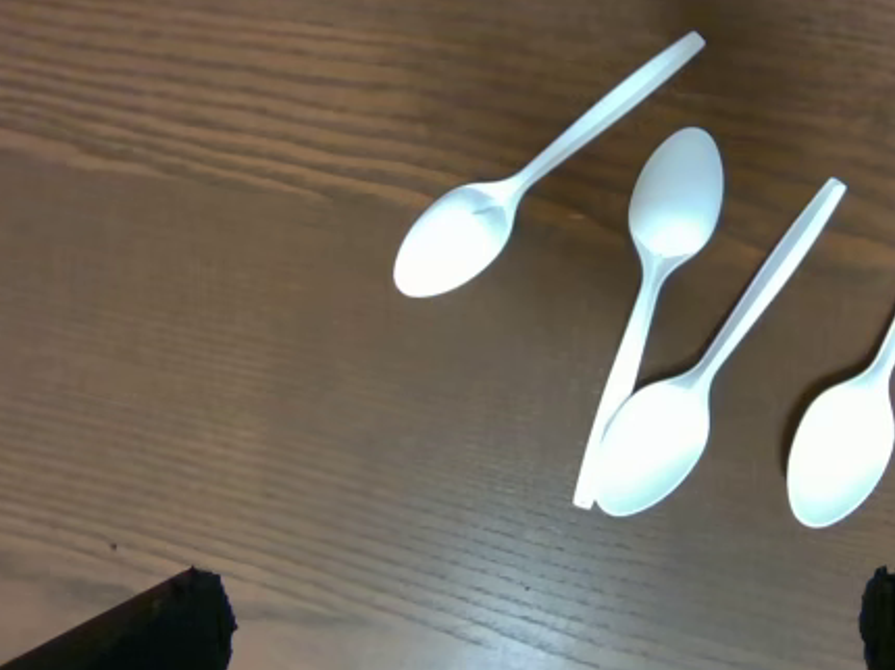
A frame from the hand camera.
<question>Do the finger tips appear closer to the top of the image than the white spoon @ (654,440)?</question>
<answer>No.</answer>
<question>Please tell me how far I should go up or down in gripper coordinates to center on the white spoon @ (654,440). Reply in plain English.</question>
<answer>In gripper coordinates, the vertical correction needed to align with the white spoon @ (654,440) is 7.6 centimetres down.</answer>
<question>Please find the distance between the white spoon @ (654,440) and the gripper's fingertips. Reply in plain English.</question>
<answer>From the end effector fingertips to the white spoon @ (654,440) it is 18.9 centimetres.</answer>
